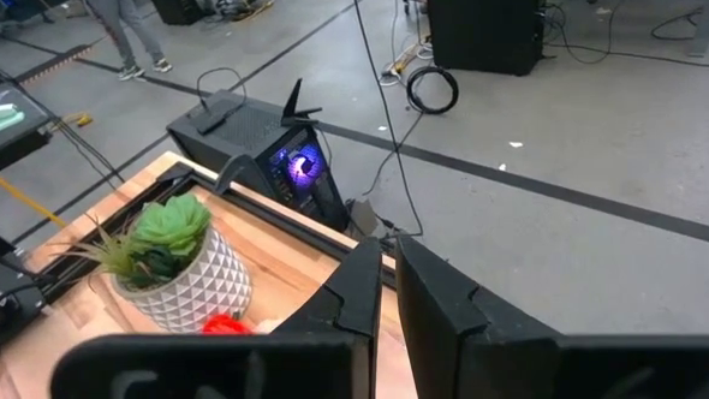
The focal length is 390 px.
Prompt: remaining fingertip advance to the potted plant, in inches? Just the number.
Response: 11.4

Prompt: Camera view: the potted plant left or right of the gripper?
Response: left

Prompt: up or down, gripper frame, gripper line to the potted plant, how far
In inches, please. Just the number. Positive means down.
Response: 7.4

